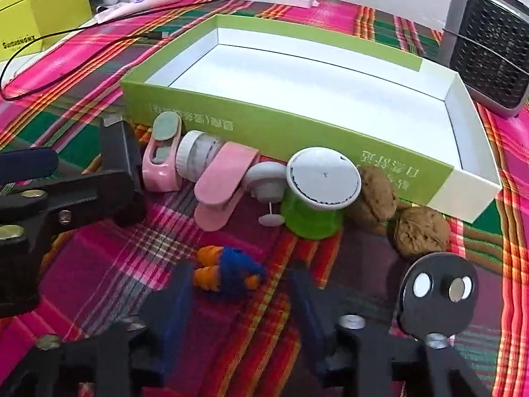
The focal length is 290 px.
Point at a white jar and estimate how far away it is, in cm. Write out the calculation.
Pixel: (198, 154)
Opposite edges: (180, 176), (206, 134)
Size in pixels = √((206 - 180)² + (176 - 134)²) = 49 px
True size ≈ 2.5 cm
Distance = focal length · true size / size in pixels = 290 · 2.5 / 49 = 14.8 cm
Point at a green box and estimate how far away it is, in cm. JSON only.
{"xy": [288, 123], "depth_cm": 14.5}
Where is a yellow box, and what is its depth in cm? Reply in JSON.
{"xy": [19, 19], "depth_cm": 28.6}
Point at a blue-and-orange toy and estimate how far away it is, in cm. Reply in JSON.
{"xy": [231, 272], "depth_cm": 11.0}
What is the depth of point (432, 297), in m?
0.099
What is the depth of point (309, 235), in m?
0.135
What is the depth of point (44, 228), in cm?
6.8
